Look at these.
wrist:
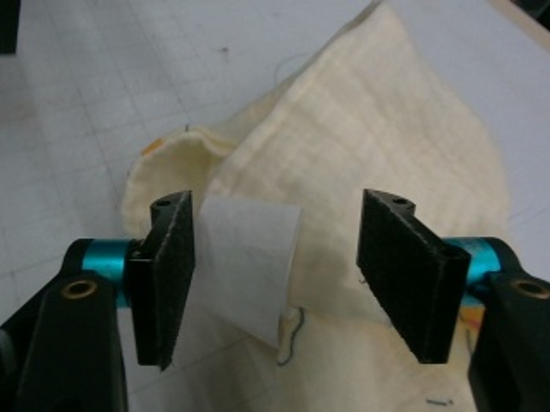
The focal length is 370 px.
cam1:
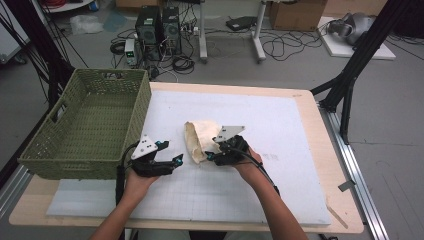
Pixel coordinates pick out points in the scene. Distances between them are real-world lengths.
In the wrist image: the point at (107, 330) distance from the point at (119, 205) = 0.117 meters
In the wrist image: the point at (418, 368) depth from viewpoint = 0.151 meters
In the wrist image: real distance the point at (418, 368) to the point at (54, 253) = 0.151 meters
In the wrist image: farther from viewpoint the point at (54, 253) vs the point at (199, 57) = The point at (199, 57)
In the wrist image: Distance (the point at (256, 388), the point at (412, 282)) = 0.084 meters
